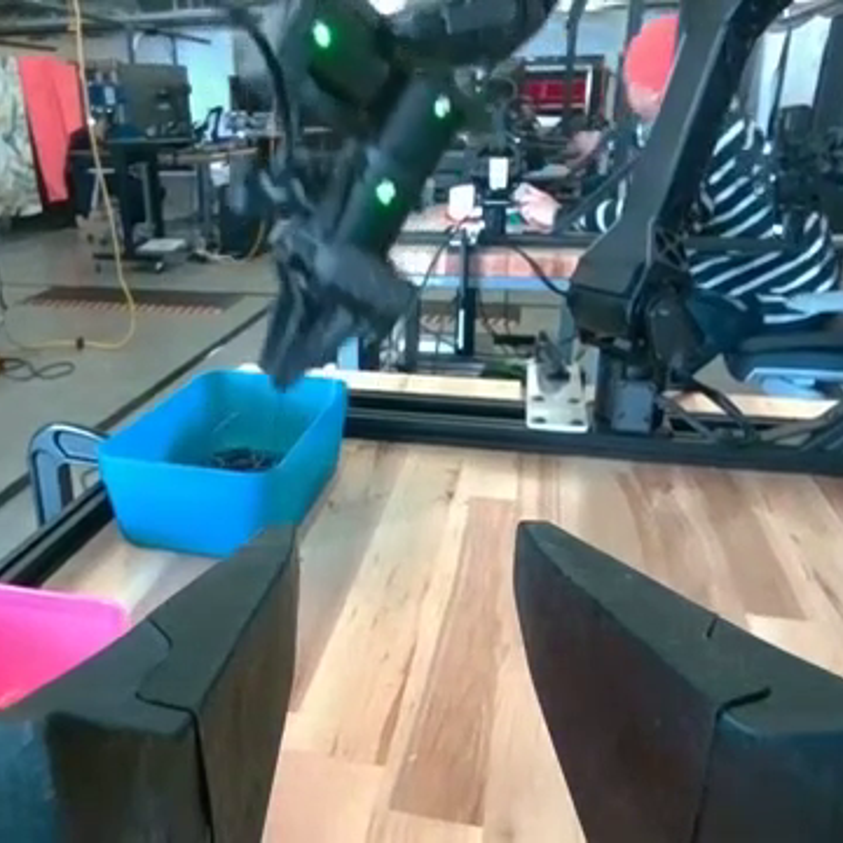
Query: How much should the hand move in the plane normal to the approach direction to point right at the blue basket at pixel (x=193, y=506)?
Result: Left by 10.7 centimeters / down by 15.2 centimeters.
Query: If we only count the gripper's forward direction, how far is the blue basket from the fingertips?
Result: About 33.0 centimeters.
